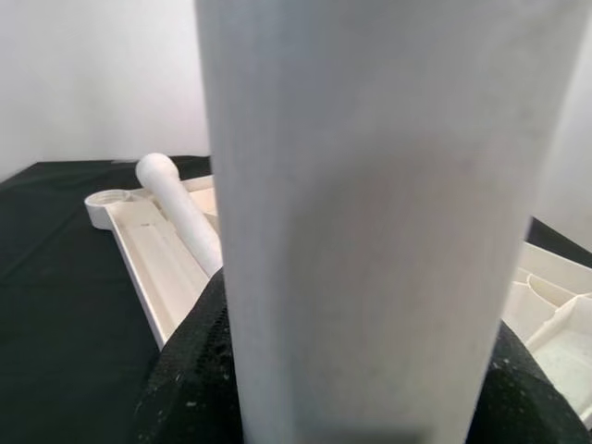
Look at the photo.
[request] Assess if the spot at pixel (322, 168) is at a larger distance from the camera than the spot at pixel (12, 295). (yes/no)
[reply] no
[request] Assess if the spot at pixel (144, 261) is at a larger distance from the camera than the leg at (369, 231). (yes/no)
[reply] yes
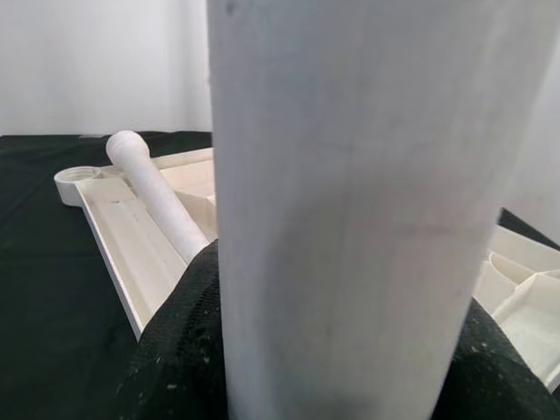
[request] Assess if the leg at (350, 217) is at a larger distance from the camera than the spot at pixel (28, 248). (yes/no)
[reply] no
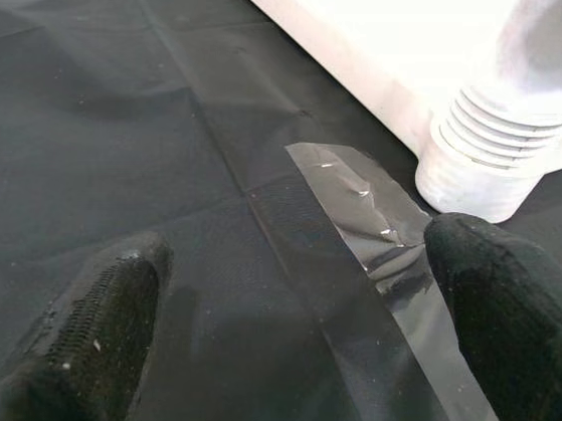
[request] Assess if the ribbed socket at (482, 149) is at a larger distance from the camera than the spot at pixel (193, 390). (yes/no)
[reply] yes
